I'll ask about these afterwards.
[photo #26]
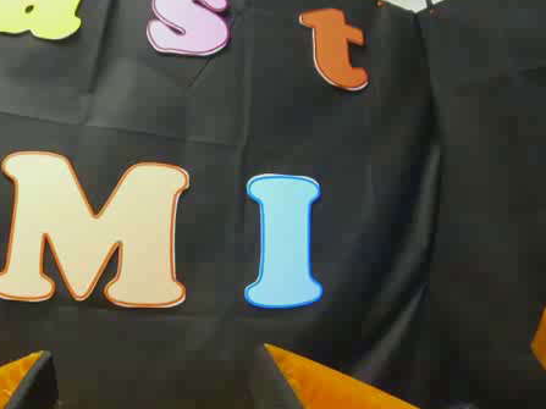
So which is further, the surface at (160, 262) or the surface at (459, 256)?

the surface at (459, 256)

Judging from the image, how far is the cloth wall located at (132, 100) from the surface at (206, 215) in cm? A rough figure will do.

28 centimetres

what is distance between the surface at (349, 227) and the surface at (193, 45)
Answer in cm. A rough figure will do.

53 centimetres

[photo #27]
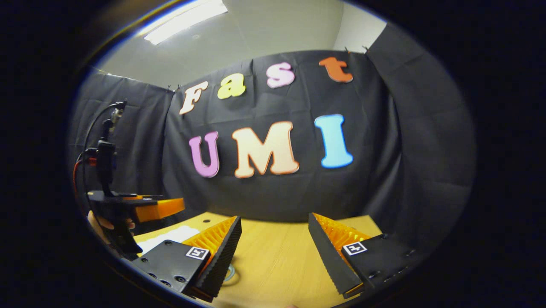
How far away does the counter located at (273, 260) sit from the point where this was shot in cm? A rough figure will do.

37 centimetres

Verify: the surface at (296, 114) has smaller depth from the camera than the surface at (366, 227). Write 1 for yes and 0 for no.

0

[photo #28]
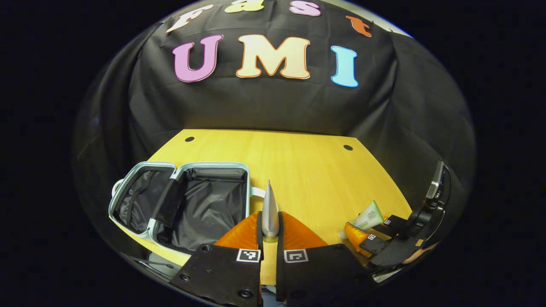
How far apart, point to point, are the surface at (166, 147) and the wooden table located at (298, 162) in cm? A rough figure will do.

66 centimetres

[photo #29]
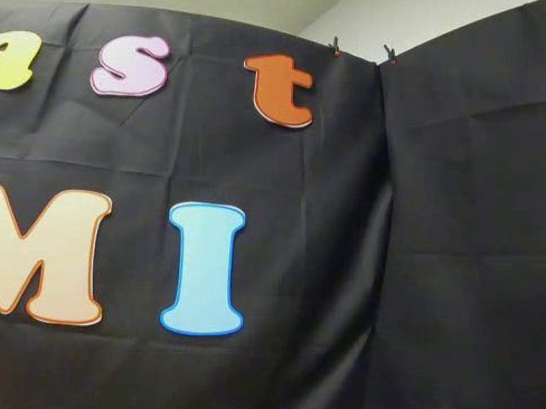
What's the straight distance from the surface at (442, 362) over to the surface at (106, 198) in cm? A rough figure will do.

83 centimetres

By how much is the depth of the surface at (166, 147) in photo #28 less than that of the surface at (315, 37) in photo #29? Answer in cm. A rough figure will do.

136 centimetres

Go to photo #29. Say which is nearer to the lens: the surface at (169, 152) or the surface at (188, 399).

the surface at (188, 399)

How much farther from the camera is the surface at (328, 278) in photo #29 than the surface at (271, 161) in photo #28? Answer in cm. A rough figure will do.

32 centimetres

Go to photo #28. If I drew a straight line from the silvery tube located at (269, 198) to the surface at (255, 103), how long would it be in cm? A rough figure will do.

61 centimetres

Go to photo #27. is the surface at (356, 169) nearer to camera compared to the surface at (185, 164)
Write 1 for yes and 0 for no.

1

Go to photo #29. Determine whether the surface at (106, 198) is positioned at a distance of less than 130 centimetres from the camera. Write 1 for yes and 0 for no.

1

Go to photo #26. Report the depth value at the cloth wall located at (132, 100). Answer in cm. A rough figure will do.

67 centimetres

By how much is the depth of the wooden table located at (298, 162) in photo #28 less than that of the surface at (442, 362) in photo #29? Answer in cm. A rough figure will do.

14 centimetres

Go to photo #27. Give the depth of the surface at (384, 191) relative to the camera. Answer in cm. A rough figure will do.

60 centimetres

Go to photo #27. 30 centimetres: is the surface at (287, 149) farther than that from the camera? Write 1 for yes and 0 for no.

1

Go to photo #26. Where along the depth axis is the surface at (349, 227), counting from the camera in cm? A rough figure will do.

79 centimetres

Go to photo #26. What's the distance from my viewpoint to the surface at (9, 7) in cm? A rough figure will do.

58 centimetres

